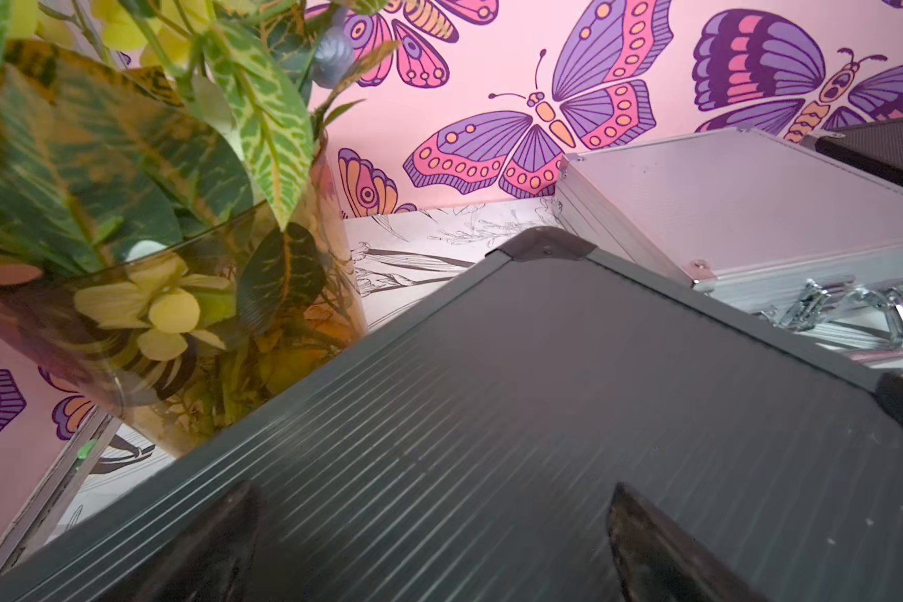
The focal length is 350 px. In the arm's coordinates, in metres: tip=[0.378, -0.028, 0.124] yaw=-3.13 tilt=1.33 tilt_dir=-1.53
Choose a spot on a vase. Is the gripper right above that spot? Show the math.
Vase: at (186, 333)
Going straight down, the gripper lands at: (443, 529)
Error right in the image: about -0.097 m
Error up in the image: about 0.057 m
Image right, in the arm's axes = (cos(yaw), sin(yaw)) = (cos(-3.13), sin(-3.13)) = (-1.000, -0.012)
Image up, in the arm's axes = (-sin(yaw), cos(yaw)) = (0.012, -1.000)
Move = error right * image right + error up * image up = -0.097 * (-1.000, -0.012) + 0.057 * (0.012, -1.000) = (0.098, -0.056) m
New position = tip + move = (0.378, -0.028) + (0.098, -0.056) = (0.476, -0.084) m
Distance to move = sqrt(0.098^2 + (-0.056)^2) = 0.113 m
Lined up (within 0.02 m)? 0.113 >= 0.02, so no
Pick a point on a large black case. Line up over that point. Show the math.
Large black case: at (566, 376)
Going straight down, the gripper lands at: (443, 529)
Error right in the image: about 0.051 m
Error up in the image: about 0.050 m
Image right, in the arm's axes = (cos(yaw), sin(yaw)) = (cos(-3.13), sin(-3.13)) = (-1.000, -0.012)
Image up, in the arm's axes = (-sin(yaw), cos(yaw)) = (0.012, -1.000)
Move = error right * image right + error up * image up = 0.051 * (-1.000, -0.012) + 0.050 * (0.012, -1.000) = (-0.050, -0.051) m
New position = tip + move = (0.378, -0.028) + (-0.050, -0.051) = (0.328, -0.079) m
Distance to move = sqrt((-0.050)^2 + (-0.051)^2) = 0.071 m
Lined up to begin with (within 0.02 m)? 0.071 >= 0.02, so no
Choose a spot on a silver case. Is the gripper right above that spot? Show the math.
Silver case: at (728, 208)
Going straight down, the gripper lands at: (443, 529)
Error right in the image: about 0.227 m
Error up in the image: about 0.214 m
Image right, in the arm's axes = (cos(yaw), sin(yaw)) = (cos(-3.13), sin(-3.13)) = (-1.000, -0.012)
Image up, in the arm's axes = (-sin(yaw), cos(yaw)) = (0.012, -1.000)
Move = error right * image right + error up * image up = 0.227 * (-1.000, -0.012) + 0.214 * (0.012, -1.000) = (-0.224, -0.217) m
New position = tip + move = (0.378, -0.028) + (-0.224, -0.217) = (0.154, -0.245) m
Distance to move = sqrt((-0.224)^2 + (-0.217)^2) = 0.312 m
Lined up (within 0.02 m)? 0.312 >= 0.02, so no
